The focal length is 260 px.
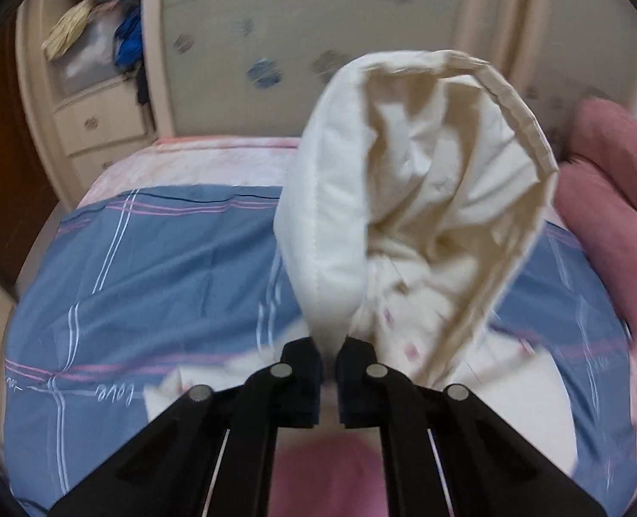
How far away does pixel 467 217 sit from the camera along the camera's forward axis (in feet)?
0.51

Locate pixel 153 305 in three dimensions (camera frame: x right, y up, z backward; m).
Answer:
(-0.177, -0.050, -0.240)

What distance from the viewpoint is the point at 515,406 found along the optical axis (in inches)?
7.37

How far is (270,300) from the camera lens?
253 millimetres

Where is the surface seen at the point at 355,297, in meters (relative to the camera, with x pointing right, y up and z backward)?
(0.014, -0.014, -0.097)

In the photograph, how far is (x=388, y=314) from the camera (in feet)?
0.51

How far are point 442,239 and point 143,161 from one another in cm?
54.5

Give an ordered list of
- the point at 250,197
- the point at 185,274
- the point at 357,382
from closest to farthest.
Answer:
the point at 357,382 < the point at 185,274 < the point at 250,197

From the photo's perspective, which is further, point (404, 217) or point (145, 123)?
point (145, 123)

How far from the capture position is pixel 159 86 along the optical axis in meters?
0.50

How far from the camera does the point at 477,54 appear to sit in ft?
1.58

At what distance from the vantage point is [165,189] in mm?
365

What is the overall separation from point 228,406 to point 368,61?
152 mm

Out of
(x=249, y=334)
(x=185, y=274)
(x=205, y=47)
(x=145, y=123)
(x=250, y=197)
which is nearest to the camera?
(x=249, y=334)

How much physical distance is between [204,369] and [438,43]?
0.81m

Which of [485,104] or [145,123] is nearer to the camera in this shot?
[485,104]

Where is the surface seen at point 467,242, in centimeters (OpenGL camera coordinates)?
(10.2, 1.1, -16.1)

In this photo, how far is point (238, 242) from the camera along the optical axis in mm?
307

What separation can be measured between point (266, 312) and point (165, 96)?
0.67 metres

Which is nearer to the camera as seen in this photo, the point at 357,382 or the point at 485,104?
the point at 357,382

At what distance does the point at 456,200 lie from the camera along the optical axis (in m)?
0.15

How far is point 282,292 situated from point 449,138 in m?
0.20

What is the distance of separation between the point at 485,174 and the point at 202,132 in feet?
2.41
